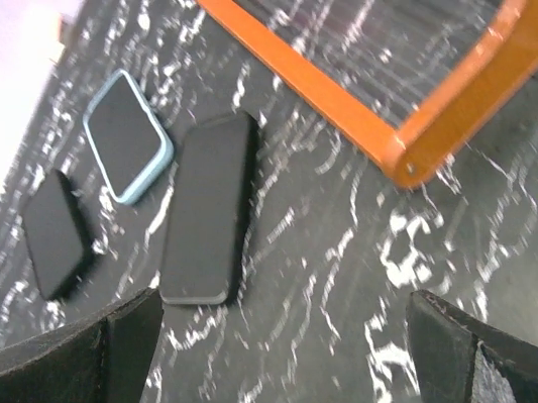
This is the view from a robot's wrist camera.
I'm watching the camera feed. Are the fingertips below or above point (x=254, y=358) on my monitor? above
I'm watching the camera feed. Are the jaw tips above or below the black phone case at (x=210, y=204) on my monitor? below
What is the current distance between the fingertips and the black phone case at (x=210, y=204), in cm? 19.8 centimetres
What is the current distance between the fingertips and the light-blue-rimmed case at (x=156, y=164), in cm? 27.8 centimetres
